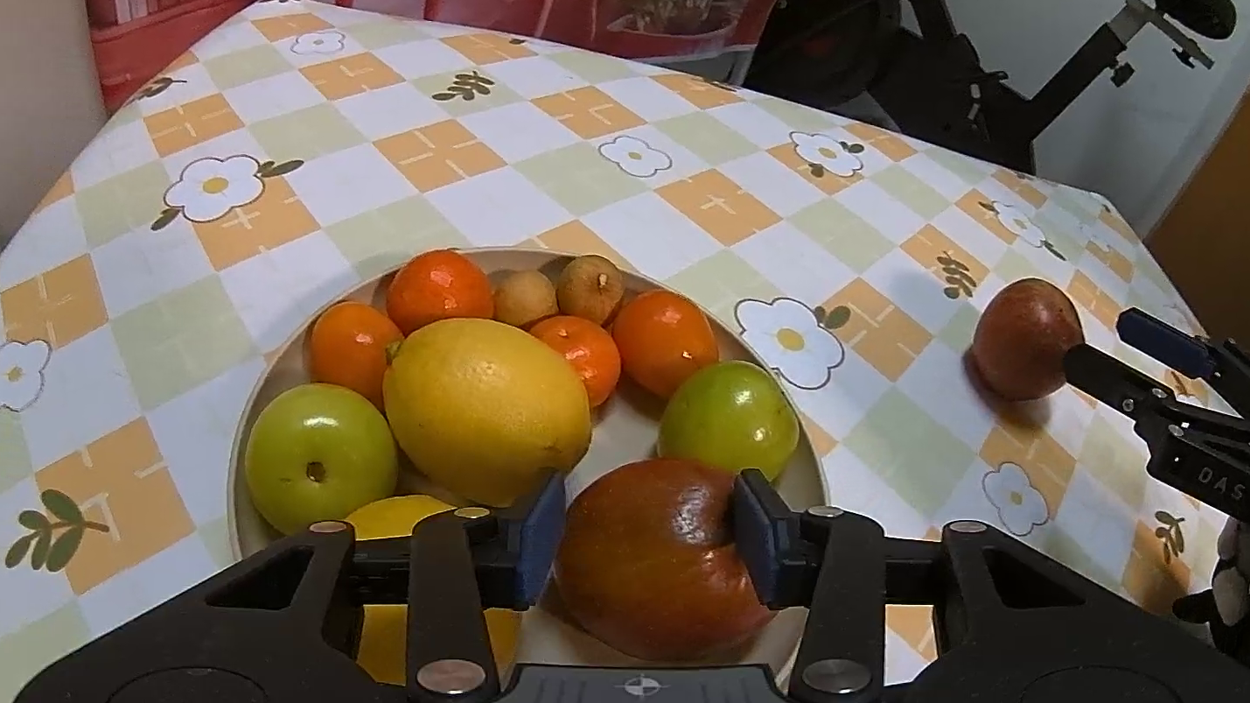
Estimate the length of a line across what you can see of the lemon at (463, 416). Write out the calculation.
Physical span ≈ 5.4 cm
Edge pixels: (403, 450), (565, 360)
Apparent span = √((565 − 403)² + (450 − 360)²) = 185 px
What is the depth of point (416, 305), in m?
0.21
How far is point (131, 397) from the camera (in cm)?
19.0
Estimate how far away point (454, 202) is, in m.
0.31
